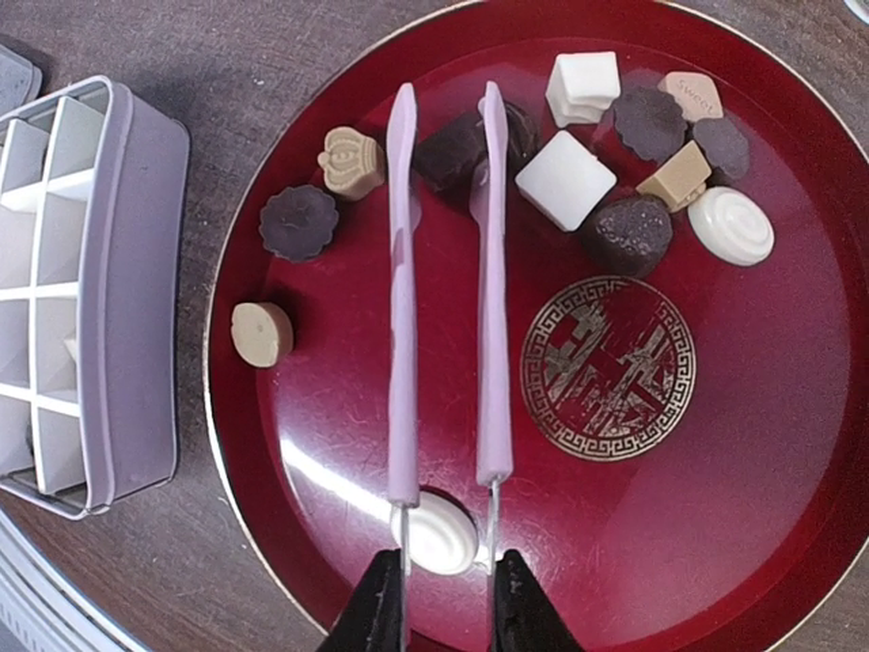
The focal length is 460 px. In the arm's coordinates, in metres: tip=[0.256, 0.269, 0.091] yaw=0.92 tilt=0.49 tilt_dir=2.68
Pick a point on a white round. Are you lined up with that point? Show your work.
White round: at (437, 534)
Where the gripper would land: (469, 478)
Error right in the picture ≈ -0.011 m
Error up in the picture ≈ -0.018 m
Picture right, in the arm's axes = (cos(yaw), sin(yaw)) = (cos(0.92), sin(0.92)) = (0.606, 0.796)
Picture up, in the arm's axes = (-sin(yaw), cos(yaw)) = (-0.796, 0.606)
Move = error right * picture right + error up * picture up = -0.011 * (0.606, 0.796) + (-0.018) * (-0.796, 0.606) = (0.008, -0.020) m
Goal = tip + move = (0.256, 0.269) + (0.008, -0.020) = (0.264, 0.249) m
Distance to move = sqrt(0.008^2 + (-0.020)^2) = 0.022 m
Lined up (within 0.02 m)? 0.022 >= 0.02, so no
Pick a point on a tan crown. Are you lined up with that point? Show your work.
Tan crown: at (350, 163)
Where the gripper would land: (469, 478)
Error right in the picture ≈ -0.040 m
Error up in the picture ≈ 0.118 m
Picture right, in the arm's axes = (cos(yaw), sin(yaw)) = (cos(0.92), sin(0.92)) = (0.606, 0.796)
Picture up, in the arm's axes = (-sin(yaw), cos(yaw)) = (-0.796, 0.606)
Move = error right * picture right + error up * picture up = -0.040 * (0.606, 0.796) + 0.118 * (-0.796, 0.606) = (-0.118, 0.040) m
Goal = tip + move = (0.256, 0.269) + (-0.118, 0.040) = (0.138, 0.309) m
Distance to move = sqrt((-0.118)^2 + 0.040^2) = 0.125 m
Lined up (within 0.02 m)? 0.125 >= 0.02, so no
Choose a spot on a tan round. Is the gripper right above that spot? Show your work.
Tan round: at (261, 333)
Where the gripper would land: (469, 478)
Error right in the picture ≈ -0.074 m
Error up in the picture ≈ 0.057 m
Picture right, in the arm's axes = (cos(yaw), sin(yaw)) = (cos(0.92), sin(0.92)) = (0.606, 0.796)
Picture up, in the arm's axes = (-sin(yaw), cos(yaw)) = (-0.796, 0.606)
Move = error right * picture right + error up * picture up = -0.074 * (0.606, 0.796) + 0.057 * (-0.796, 0.606) = (-0.090, -0.024) m
Goal = tip + move = (0.256, 0.269) + (-0.090, -0.024) = (0.166, 0.245) m
Distance to move = sqrt((-0.090)^2 + (-0.024)^2) = 0.093 m
Lined up (within 0.02 m)? 0.093 >= 0.02, so no
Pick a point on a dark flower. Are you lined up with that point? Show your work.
Dark flower: at (300, 222)
Where the gripper would land: (469, 478)
Error right in the picture ≈ -0.057 m
Error up in the picture ≈ 0.096 m
Picture right, in the arm's axes = (cos(yaw), sin(yaw)) = (cos(0.92), sin(0.92)) = (0.606, 0.796)
Picture up, in the arm's axes = (-sin(yaw), cos(yaw)) = (-0.796, 0.606)
Move = error right * picture right + error up * picture up = -0.057 * (0.606, 0.796) + 0.096 * (-0.796, 0.606) = (-0.111, 0.013) m
Goal = tip + move = (0.256, 0.269) + (-0.111, 0.013) = (0.145, 0.282) m
Distance to move = sqrt((-0.111)^2 + 0.013^2) = 0.112 m
Lined up (within 0.02 m)? 0.112 >= 0.02, so no
